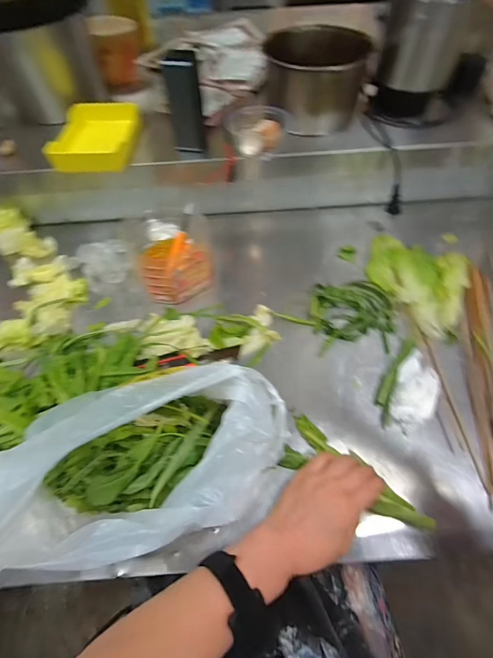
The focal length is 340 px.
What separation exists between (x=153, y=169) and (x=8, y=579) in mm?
675

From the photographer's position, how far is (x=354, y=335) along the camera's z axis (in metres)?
0.54

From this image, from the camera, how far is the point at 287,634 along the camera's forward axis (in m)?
0.35

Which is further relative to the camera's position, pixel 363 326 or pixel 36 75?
pixel 36 75

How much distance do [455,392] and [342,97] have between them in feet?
1.77

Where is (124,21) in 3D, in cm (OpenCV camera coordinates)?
(-26.6, -67.2, 74.4)

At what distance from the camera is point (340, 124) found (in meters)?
0.67

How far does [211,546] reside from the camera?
374 millimetres

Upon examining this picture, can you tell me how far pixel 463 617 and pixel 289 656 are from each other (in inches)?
34.07

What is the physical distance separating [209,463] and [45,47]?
77.3 cm

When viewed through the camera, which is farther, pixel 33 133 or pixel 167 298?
pixel 33 133

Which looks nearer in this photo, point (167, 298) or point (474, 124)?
point (167, 298)

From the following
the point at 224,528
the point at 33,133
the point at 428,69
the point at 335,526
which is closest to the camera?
the point at 335,526

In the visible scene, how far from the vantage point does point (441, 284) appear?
56.0cm

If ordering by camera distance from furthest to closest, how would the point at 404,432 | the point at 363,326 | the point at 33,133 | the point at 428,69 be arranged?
the point at 33,133 → the point at 428,69 → the point at 363,326 → the point at 404,432

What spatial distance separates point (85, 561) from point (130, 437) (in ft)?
0.40

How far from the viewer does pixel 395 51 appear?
60.6cm

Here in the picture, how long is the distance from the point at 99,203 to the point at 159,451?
0.67 m

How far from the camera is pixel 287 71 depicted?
0.58 m

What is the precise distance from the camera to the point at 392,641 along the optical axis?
425 millimetres

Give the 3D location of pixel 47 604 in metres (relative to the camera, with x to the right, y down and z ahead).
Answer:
(-0.533, 0.735, 0.909)

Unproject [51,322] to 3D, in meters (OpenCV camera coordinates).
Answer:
(-0.312, -0.011, 0.542)

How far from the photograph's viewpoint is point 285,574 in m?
0.32
